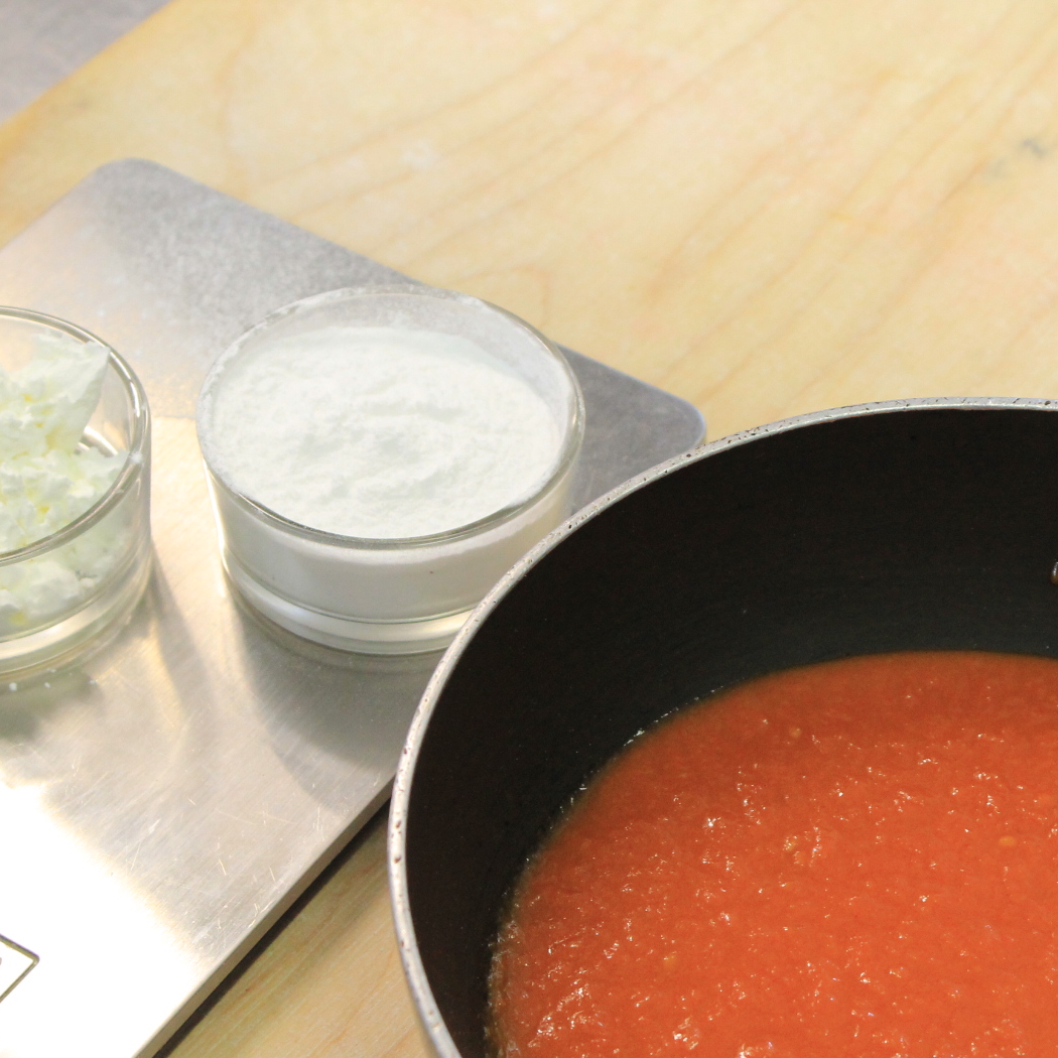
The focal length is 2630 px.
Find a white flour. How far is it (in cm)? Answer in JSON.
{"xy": [380, 431], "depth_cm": 65.6}
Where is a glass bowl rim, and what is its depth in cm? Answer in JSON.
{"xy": [422, 538], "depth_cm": 62.5}
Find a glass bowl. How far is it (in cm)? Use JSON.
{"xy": [385, 569], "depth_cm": 63.3}
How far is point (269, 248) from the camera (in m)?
0.756
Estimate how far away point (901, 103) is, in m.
0.817
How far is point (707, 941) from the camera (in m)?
0.574
